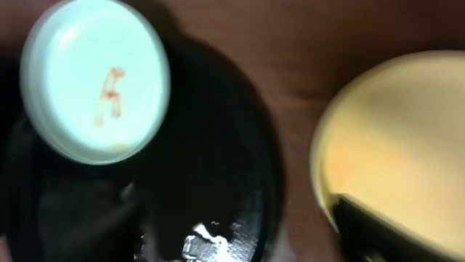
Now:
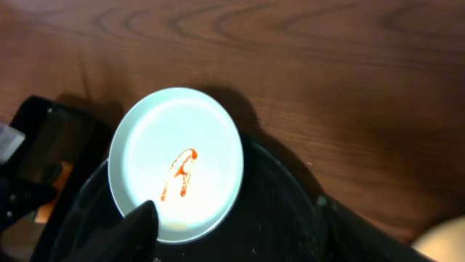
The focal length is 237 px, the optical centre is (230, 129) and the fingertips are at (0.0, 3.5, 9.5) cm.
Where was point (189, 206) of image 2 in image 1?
[124, 127]
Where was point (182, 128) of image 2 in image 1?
[102, 44]
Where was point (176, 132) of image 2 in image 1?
[98, 50]
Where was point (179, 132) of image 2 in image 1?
[100, 49]
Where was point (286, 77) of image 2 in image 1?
out of view
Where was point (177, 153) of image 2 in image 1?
[105, 72]
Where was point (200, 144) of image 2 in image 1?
[124, 62]
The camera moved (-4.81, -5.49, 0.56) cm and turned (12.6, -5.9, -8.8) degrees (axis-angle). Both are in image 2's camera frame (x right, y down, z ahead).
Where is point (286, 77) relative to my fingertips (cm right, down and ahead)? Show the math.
Match in image 1: out of view, so can't triangulate
Depth by eye ≈ 31.2 cm
Right of the camera = (x - centre x) * depth / focal length = (286 - 230) * 31.2 / 237 = 7.4 cm
Down from the camera = (y - centre y) * depth / focal length = (77 - 129) * 31.2 / 237 = -6.8 cm
Offset = (right, down, depth) - fingertips = (7.4, -6.8, 31.2) - (0.0, 3.5, 9.5) = (7.4, -10.3, 21.7) cm
Is that point where the fingertips would close? no
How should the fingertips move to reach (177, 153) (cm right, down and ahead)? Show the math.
Match in image 1: (105, 72)
Lens distortion: small
With the camera's turn undone = (105, 72) rotated by (-12.6, 5.9, 8.8) degrees = (144, 111)
Shift in y = 111 - 153 = -42 px
Pixels from centre = 111 - 129 = -18 px
Depth = (focal length * move down - pixels from centre * move ahead) / shift = (237 * (-5.49) - (-18) * 0.56) / (-42) = (-1301.13 - (-10.08)) / (-42) = -1291.05 / (-42) = 30.7 cm
Right of the camera = (x - centre x) * depth / focal length = (177 - 230) * 30.7 / 237 = -6.9 cm
Down from the camera = (y - centre y) * depth / focal length = (153 - 129) * 30.7 / 237 = 3.1 cm
Offset = (right, down, depth) - fingertips = (-6.9, 3.1, 30.7) - (0.0, 3.5, 9.5) = (-6.9, -0.4, 21.2) cm
Is that point where the fingertips would close? no
